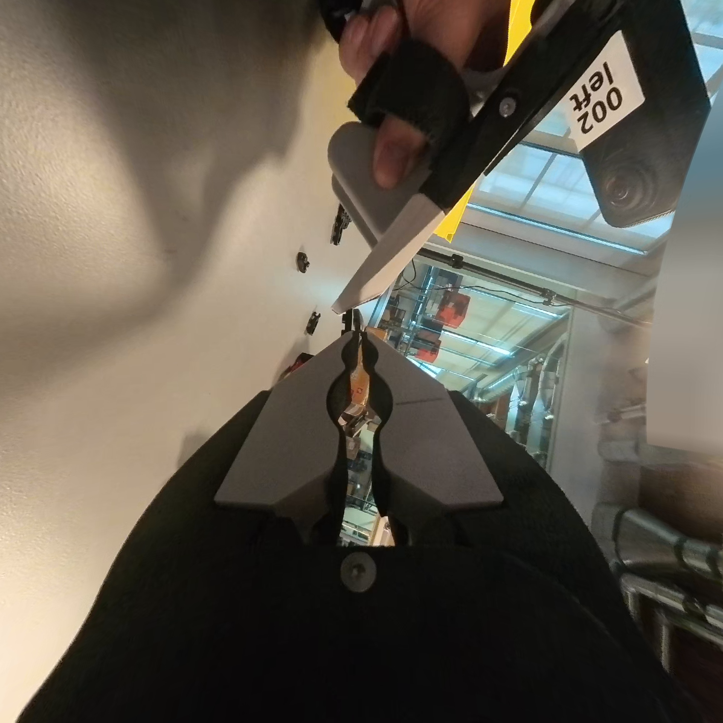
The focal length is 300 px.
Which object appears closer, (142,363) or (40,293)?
(40,293)

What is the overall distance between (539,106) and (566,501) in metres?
0.13

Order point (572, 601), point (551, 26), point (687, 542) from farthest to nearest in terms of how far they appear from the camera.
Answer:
point (687, 542)
point (551, 26)
point (572, 601)

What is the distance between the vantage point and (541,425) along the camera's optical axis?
3.72 meters

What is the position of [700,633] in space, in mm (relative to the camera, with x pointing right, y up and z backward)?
(2015, -1619, -1803)

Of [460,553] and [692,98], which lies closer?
[460,553]

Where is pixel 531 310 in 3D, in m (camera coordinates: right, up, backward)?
(2.566, 0.772, -4.587)

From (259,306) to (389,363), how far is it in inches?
4.29

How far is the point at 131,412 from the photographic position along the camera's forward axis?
116 mm

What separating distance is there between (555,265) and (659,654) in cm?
329.6

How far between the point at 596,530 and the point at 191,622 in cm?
347.9

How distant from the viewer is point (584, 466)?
2783mm

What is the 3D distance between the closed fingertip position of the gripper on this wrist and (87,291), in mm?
103

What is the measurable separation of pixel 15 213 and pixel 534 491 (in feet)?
0.42

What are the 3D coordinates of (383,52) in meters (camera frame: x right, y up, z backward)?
(0.009, 0.123, -0.121)

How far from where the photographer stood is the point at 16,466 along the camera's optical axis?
8.4cm

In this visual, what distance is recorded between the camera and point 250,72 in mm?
116

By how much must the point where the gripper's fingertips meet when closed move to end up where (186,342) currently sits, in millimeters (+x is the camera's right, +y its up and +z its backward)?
(-76, -5, 21)

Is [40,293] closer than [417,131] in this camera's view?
Yes

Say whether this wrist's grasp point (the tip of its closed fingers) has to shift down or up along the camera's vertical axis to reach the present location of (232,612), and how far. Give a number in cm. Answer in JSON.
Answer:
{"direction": "down", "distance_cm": 5.1}

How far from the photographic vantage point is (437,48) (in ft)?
0.35

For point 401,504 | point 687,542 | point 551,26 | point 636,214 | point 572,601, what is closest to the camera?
point 572,601

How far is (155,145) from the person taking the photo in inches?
3.57

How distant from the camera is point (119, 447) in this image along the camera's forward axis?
117 millimetres

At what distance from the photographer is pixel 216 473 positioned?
0.07 m

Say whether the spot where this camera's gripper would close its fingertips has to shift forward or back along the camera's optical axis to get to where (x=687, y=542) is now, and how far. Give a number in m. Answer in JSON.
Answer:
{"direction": "forward", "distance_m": 1.792}

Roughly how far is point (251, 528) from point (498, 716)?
4.6 centimetres
